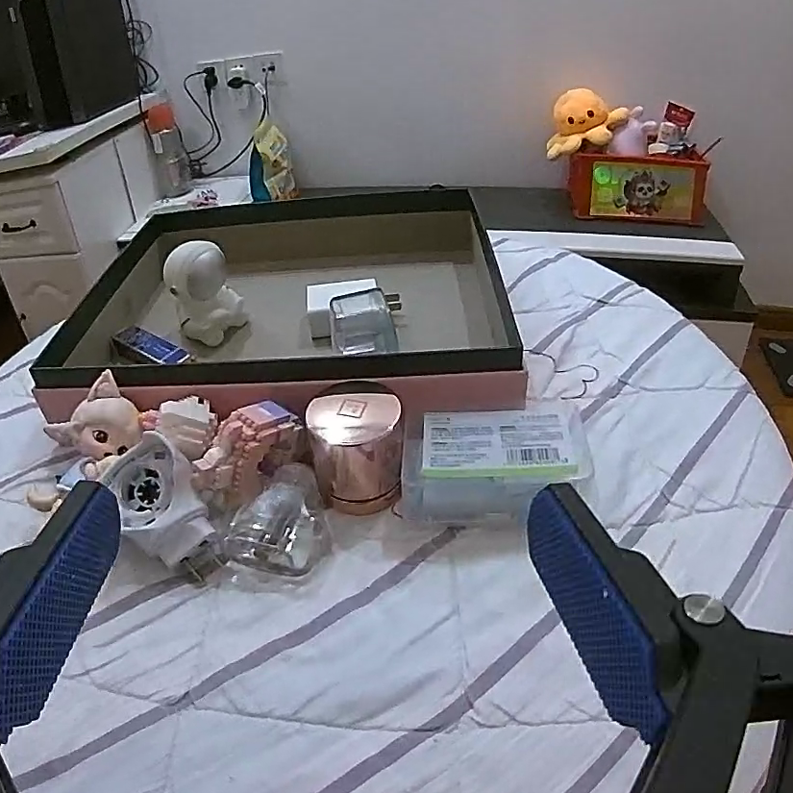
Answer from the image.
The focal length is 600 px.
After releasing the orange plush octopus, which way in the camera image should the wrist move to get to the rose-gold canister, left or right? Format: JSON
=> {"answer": "left"}
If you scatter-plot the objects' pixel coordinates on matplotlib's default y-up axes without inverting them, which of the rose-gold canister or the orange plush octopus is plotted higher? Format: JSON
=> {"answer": "the rose-gold canister"}
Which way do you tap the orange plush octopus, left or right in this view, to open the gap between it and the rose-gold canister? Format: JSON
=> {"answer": "right"}
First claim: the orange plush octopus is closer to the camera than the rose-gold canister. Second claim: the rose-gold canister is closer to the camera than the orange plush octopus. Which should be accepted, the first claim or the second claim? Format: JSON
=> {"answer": "the second claim"}
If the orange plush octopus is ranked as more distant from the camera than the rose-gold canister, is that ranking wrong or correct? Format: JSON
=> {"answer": "correct"}
